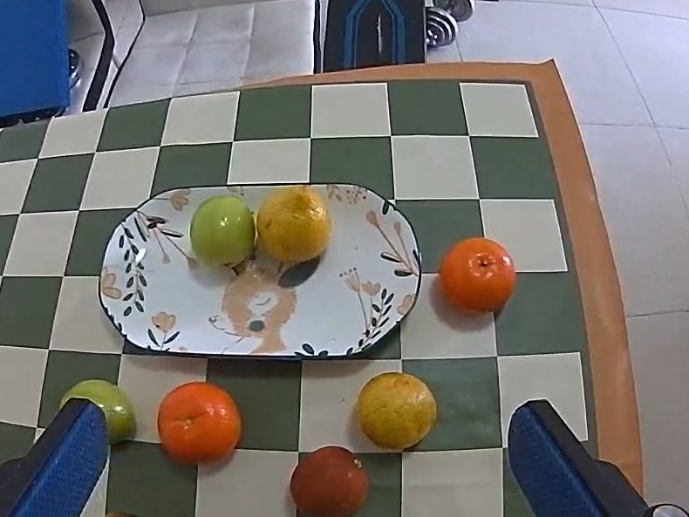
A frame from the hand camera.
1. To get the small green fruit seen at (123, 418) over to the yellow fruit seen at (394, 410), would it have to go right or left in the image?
Right.
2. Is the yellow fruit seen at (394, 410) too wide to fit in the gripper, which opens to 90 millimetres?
No.
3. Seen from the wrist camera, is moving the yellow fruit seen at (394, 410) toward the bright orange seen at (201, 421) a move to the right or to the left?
Left.
